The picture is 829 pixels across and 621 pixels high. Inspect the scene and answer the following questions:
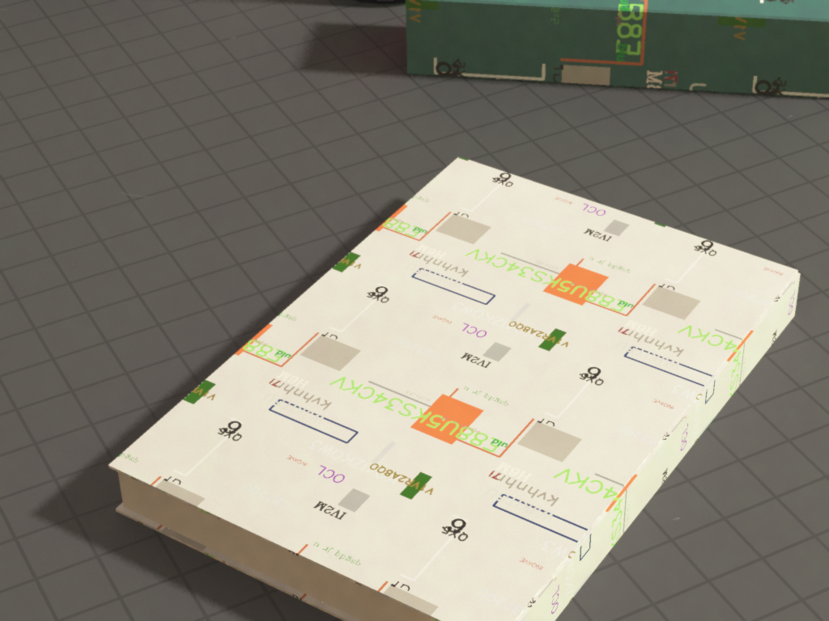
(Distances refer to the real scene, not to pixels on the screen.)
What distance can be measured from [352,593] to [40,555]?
0.326 ft

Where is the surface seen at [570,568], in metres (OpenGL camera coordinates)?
(0.044, -0.073, -0.528)

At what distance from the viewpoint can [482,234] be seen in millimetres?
650

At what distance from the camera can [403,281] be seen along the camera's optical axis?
629 mm

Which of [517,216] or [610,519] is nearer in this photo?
[610,519]

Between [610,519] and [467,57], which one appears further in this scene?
[467,57]

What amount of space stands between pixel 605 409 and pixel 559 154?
17.6 cm

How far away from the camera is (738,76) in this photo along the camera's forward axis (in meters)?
0.753

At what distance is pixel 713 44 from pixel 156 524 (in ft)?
1.048

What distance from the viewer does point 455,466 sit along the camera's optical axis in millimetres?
555

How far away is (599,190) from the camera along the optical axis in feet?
2.312

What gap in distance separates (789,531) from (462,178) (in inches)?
7.55

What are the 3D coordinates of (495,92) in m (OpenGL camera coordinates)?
(0.033, 0.090, -0.763)

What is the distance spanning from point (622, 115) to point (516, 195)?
0.098 meters

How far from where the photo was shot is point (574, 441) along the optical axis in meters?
0.564

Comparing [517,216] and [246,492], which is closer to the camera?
[246,492]

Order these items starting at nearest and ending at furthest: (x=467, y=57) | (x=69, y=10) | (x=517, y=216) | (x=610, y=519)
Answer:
(x=610, y=519) → (x=517, y=216) → (x=467, y=57) → (x=69, y=10)

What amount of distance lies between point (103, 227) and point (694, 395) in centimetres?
23.9

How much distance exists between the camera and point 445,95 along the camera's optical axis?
76.1 centimetres

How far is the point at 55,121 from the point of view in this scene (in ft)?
2.464

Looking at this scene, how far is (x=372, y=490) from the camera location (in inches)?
21.58

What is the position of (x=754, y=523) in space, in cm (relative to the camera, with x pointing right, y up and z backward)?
(10.3, -6.5, -56.1)

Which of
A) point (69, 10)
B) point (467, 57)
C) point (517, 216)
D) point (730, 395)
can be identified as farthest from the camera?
point (69, 10)
